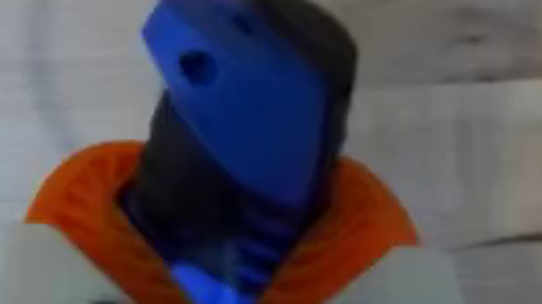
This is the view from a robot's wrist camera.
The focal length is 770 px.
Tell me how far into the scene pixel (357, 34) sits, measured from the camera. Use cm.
Depth: 26.8 cm.

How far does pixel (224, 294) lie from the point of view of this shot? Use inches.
Roughly 6.6 in.

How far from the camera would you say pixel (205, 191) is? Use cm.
About 16.8 cm.

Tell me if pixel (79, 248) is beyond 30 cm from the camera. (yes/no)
No.

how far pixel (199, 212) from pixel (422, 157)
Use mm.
Looks like 131 mm.

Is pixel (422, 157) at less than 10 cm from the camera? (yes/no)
No.

